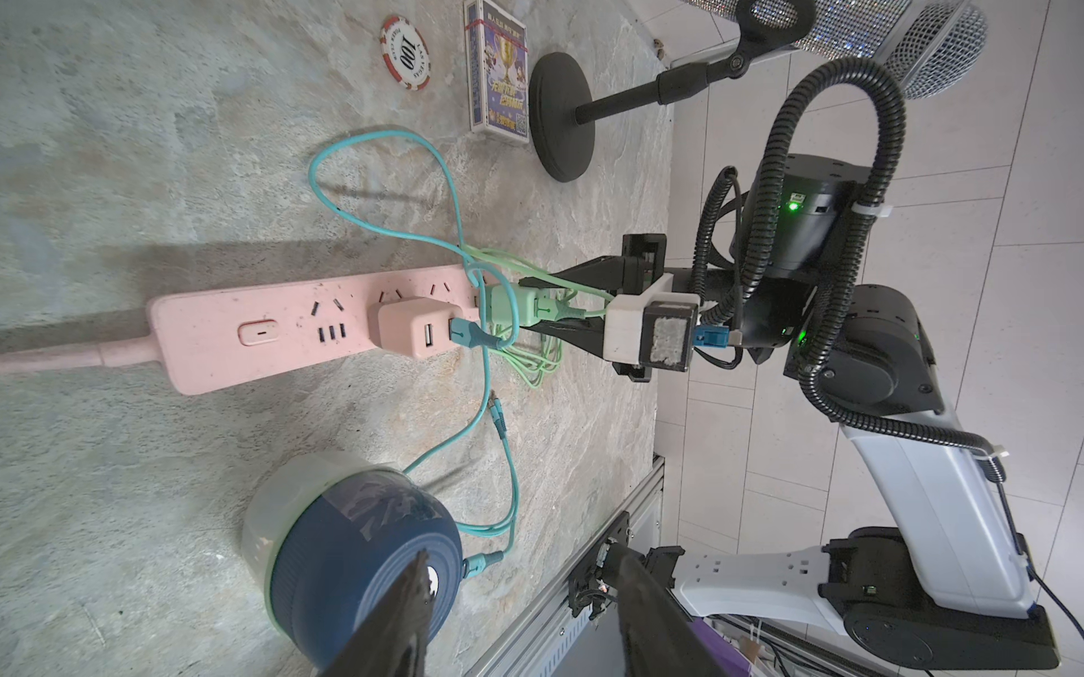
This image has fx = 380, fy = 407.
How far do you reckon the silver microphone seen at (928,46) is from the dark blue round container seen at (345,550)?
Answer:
42.8 cm
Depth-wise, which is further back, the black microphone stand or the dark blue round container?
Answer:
the black microphone stand
